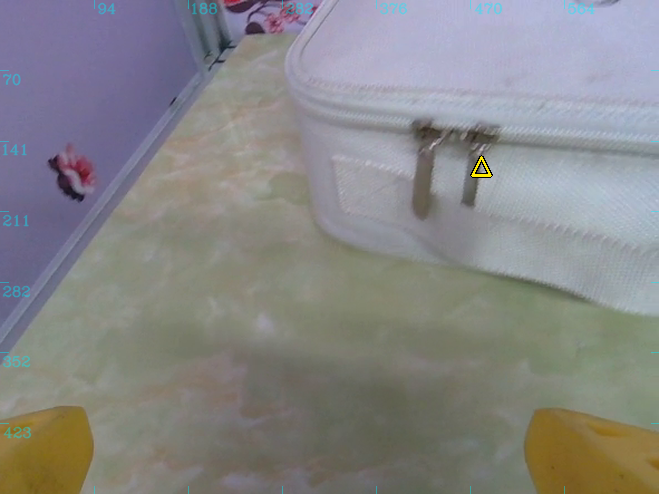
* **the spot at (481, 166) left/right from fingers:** 0.06 meters right.
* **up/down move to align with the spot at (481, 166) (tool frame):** 0.03 meters up.
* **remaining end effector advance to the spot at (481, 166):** 0.08 meters.
